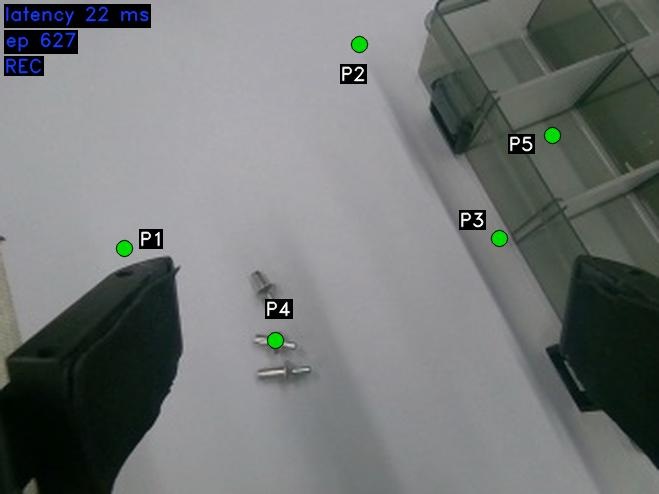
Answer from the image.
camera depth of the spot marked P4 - 17.9 centimeters
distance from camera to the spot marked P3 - 19.7 centimeters
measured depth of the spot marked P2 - 22.7 centimeters
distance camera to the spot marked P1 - 19.2 centimeters
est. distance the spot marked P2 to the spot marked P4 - 15.3 centimeters
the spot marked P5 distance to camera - 21.3 centimeters
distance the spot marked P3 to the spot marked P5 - 6.1 centimeters
